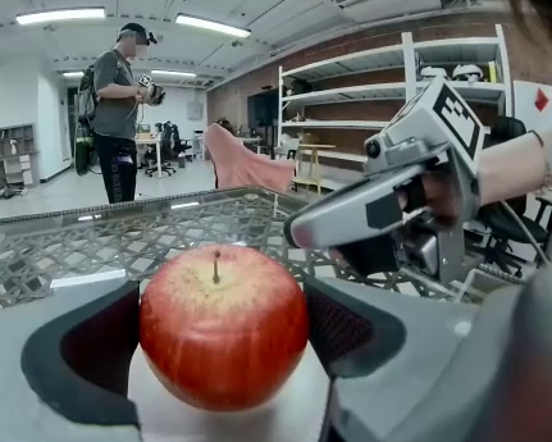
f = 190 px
[request] Camera distance of the point at (350, 96)?
[A] 4.0 m
[B] 2.6 m
[reply] [B]
[request] Please report the distance between the lens and the point at (122, 99).
[A] 0.8 m
[B] 1.3 m
[C] 0.4 m
[D] 0.6 m
[reply] [A]
[request] What is the distance between the camera and the point at (364, 130)?
[A] 6.7 m
[B] 2.8 m
[C] 1.8 m
[D] 4.3 m
[reply] [B]
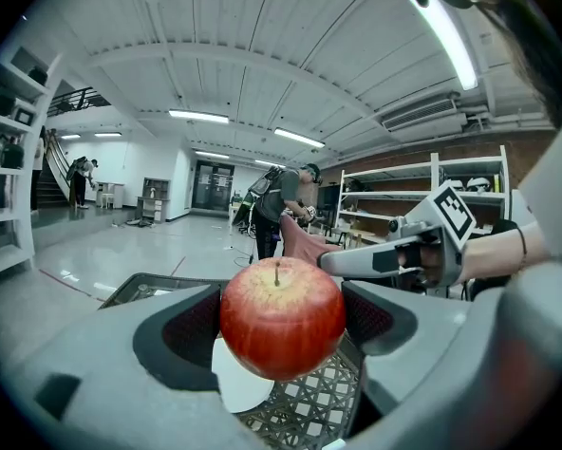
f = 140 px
[request] Camera distance of the point at (389, 114)?
[A] 5.1 m
[B] 1.8 m
[C] 1.1 m
[D] 3.0 m
[reply] [B]
[request] Please report the distance between the lens and the point at (402, 199).
[A] 1.2 m
[B] 2.4 m
[reply] [B]
[request] What is the distance between the camera and the point at (248, 156)?
[A] 2.4 m
[B] 5.1 m
[C] 1.1 m
[reply] [B]
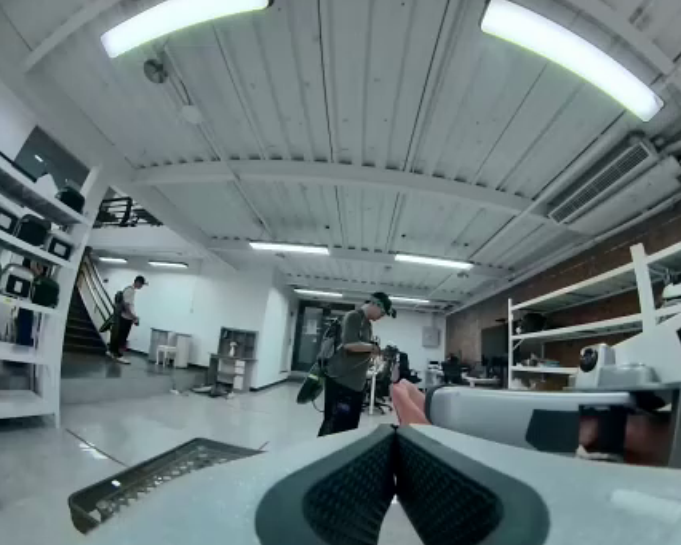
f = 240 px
[request] Camera distance of the point at (426, 205)?
[A] 2.9 m
[B] 11.8 m
[C] 7.4 m
[D] 4.6 m
[reply] [A]
[request] Please report the distance between the lens and the point at (200, 290).
[A] 8.9 m
[B] 22.2 m
[C] 5.7 m
[D] 14.1 m
[reply] [C]
[request] What is the distance between the camera and the point at (443, 240)?
[A] 3.6 m
[B] 6.1 m
[C] 17.3 m
[D] 10.3 m
[reply] [A]
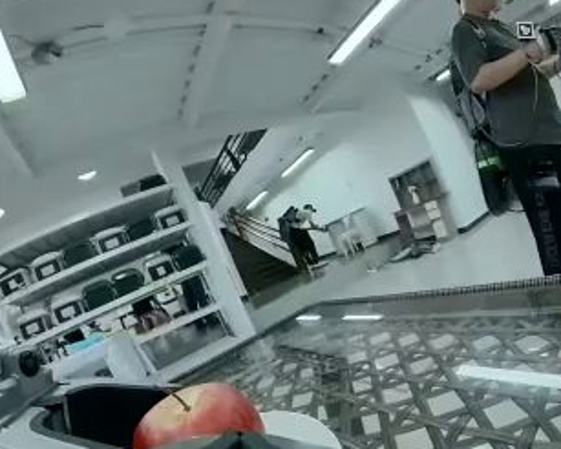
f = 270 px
[request] Camera distance of the point at (216, 296)?
[A] 3.0 m
[B] 1.8 m
[C] 5.1 m
[D] 8.7 m
[reply] [A]
[request] Please report the distance between the lens and the point at (328, 146).
[A] 10.8 m
[B] 19.5 m
[C] 6.0 m
[reply] [C]
[request] What is the distance between the camera and the point at (371, 176)?
[A] 17.0 m
[B] 3.1 m
[C] 9.7 m
[D] 5.5 m
[reply] [D]
